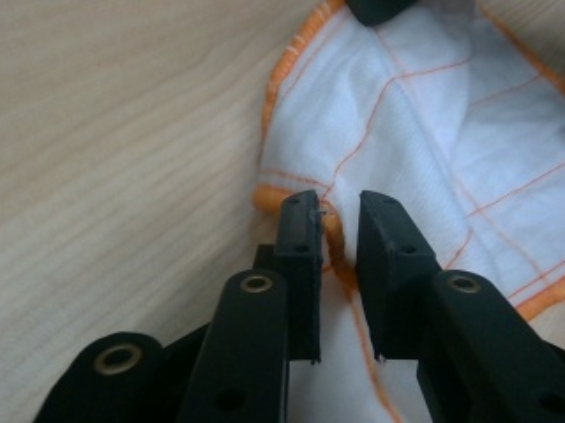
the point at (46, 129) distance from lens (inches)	5.7
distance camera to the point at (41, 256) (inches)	4.9
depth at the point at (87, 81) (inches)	6.1
